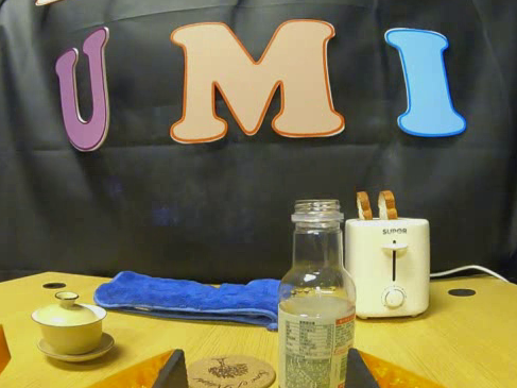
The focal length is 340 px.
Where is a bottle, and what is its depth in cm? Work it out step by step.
Pixel: (315, 292)
Endpoints: (278, 307), (354, 307)
Size in the image = 354 - 278 = 76 px
True size ~ 6.2 cm
Depth = focal length * true size / size in the image = 340 * 6.2 / 76 = 27.7 cm
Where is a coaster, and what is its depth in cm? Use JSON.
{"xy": [225, 374], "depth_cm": 34.2}
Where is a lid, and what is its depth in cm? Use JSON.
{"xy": [65, 314], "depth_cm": 34.9}
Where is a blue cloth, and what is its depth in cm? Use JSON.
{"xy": [165, 298], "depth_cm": 54.7}
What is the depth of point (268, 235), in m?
0.79
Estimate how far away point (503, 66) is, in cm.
70.6
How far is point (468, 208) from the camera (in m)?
0.73
